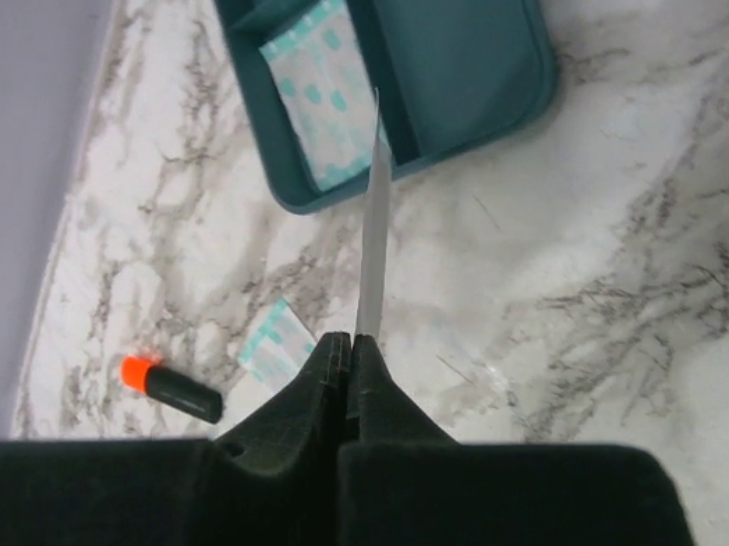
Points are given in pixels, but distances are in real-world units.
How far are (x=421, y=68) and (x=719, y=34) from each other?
12.1cm

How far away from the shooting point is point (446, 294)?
277mm

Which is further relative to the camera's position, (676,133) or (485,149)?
(485,149)

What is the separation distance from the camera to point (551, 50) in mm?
204

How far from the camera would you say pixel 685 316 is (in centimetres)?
21.6

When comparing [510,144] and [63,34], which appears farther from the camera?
[63,34]

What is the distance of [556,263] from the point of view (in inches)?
9.52

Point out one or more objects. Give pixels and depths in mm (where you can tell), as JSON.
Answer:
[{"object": "patterned packet", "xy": [321, 80], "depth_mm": 291}, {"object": "thin flat packet", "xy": [372, 219]}]

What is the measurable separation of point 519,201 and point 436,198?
42 millimetres

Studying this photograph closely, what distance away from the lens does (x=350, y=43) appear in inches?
10.88

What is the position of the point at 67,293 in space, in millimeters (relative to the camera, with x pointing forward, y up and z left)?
(512, -19, 278)

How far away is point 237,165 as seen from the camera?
34.7 centimetres

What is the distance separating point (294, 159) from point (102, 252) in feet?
0.79

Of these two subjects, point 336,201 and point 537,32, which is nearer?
point 537,32

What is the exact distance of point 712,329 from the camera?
211 millimetres

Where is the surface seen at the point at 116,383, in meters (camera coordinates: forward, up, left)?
(0.490, -0.099, 0.222)

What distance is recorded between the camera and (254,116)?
0.29 metres

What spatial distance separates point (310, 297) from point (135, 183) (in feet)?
0.60
